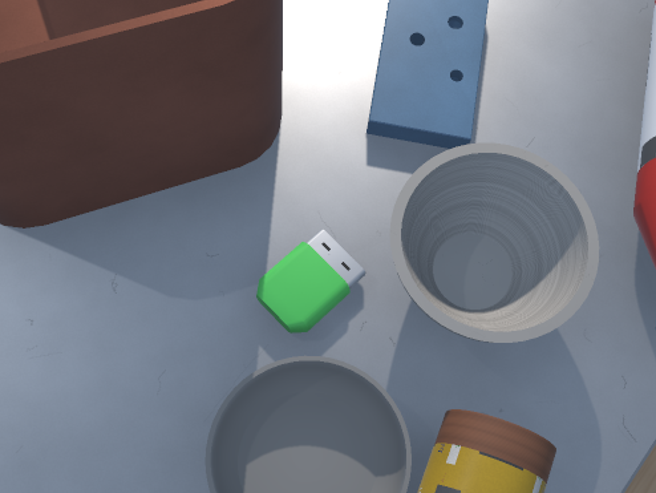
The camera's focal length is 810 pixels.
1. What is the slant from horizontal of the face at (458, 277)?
Roughly 0°.
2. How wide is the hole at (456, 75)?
Roughly 7 mm.
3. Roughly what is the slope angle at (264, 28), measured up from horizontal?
Roughly 90°.
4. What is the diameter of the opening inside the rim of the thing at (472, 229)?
Roughly 81 mm.
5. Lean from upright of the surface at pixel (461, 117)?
Roughly 90°.
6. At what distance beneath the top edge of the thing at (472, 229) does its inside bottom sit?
Roughly 43 mm.
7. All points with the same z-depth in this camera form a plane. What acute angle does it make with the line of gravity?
Roughly 69°.
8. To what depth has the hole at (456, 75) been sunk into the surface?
Roughly 7 mm.
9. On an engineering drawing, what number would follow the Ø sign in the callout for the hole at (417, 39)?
Roughly 8 mm.
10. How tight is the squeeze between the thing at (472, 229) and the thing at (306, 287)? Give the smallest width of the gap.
Roughly 20 mm.
